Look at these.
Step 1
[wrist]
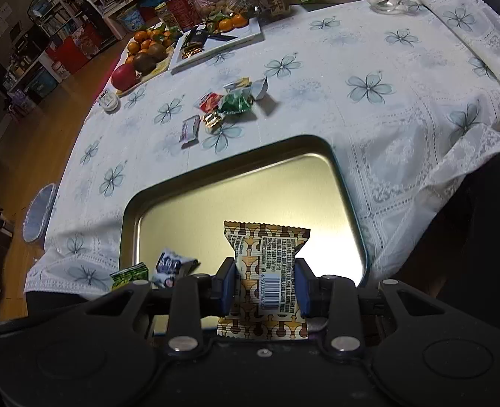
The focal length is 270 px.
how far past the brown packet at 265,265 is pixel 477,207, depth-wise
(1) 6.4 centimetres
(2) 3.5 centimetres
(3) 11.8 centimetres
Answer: 1
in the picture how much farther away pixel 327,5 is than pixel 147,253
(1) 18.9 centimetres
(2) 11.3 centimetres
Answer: 1
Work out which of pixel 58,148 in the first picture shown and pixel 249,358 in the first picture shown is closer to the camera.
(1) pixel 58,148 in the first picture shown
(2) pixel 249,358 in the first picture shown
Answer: 2
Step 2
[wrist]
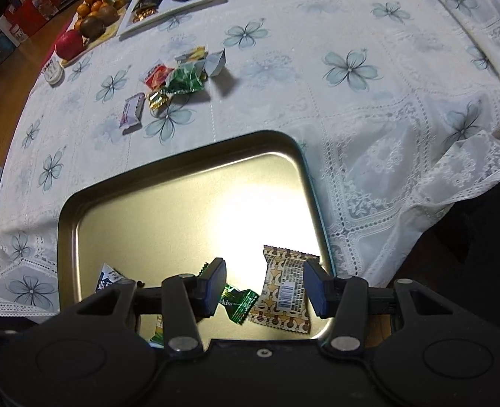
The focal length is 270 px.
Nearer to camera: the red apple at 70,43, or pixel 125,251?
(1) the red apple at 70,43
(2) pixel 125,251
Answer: 2
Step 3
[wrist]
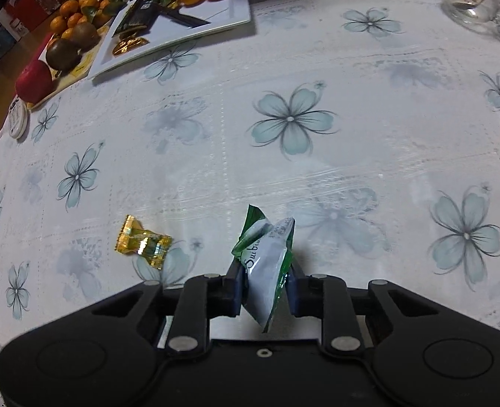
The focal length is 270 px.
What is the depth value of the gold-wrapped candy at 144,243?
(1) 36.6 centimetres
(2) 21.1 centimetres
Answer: 2
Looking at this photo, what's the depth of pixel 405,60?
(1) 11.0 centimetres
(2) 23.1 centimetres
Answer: 2
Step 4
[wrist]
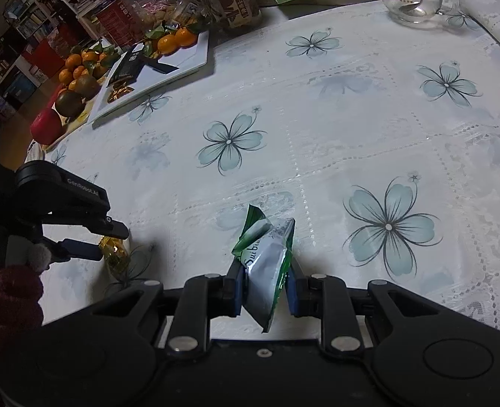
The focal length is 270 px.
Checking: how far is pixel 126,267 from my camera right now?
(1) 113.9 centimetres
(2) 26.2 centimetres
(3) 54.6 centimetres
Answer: 2
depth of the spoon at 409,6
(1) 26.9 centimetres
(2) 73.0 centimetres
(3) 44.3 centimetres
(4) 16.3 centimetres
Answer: 1
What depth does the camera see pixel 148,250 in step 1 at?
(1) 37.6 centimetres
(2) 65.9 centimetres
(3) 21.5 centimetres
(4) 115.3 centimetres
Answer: 1
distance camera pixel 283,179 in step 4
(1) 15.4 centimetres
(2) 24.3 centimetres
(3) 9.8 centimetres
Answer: 2
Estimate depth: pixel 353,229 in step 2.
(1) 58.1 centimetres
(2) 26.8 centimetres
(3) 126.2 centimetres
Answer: 2
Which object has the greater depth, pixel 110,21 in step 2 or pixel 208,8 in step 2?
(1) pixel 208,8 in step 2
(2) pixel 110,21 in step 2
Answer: 2
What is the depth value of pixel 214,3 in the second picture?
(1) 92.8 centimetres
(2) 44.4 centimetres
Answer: 2
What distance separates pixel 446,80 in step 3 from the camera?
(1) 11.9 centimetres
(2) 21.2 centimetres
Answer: 2
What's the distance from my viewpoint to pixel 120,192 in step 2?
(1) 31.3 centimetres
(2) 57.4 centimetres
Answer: 1
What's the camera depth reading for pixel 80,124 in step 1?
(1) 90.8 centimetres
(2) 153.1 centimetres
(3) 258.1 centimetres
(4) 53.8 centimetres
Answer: 2
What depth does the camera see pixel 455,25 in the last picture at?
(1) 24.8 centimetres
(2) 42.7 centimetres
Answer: 1
